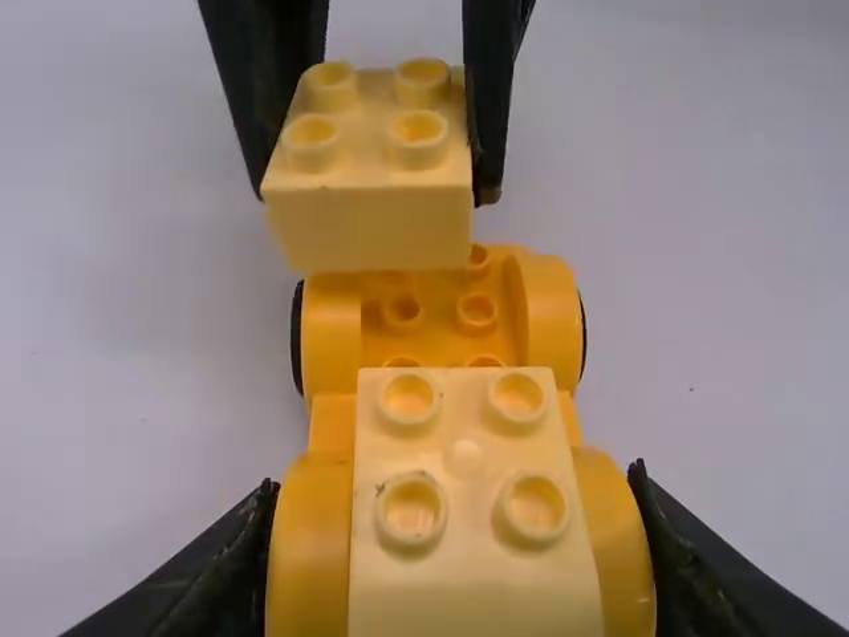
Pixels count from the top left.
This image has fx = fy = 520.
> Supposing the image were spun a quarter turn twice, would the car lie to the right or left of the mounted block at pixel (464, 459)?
right
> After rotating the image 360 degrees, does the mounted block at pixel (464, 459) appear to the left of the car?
no
